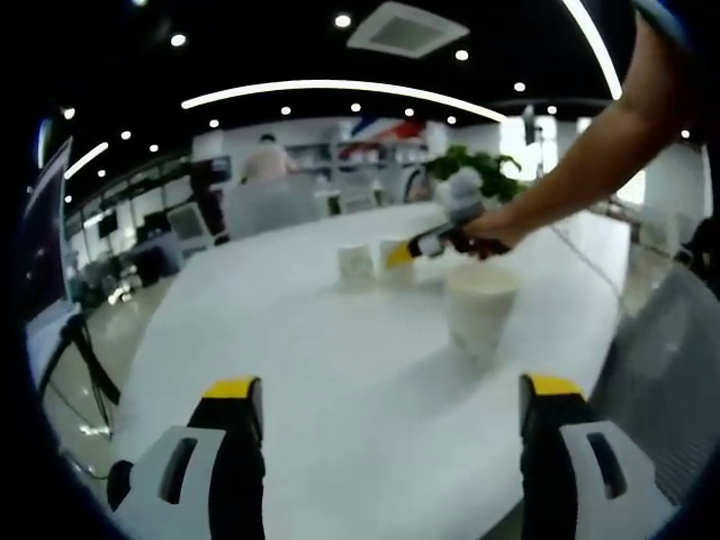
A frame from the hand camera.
[request] Measure the straight-line distance from the surface at x=435, y=402 to the surface at x=512, y=294.
a) 27.2cm
b) 18.4cm
c) 12.5cm
[reply] c
[request] distance camera the surface at x=469, y=473
a) 3.2cm
b) 13.3cm
c) 6.6cm
[reply] b
[request] how far apart the surface at x=216, y=122 and the surface at x=308, y=303
a) 259.9cm
b) 493.1cm
c) 935.4cm
[reply] b
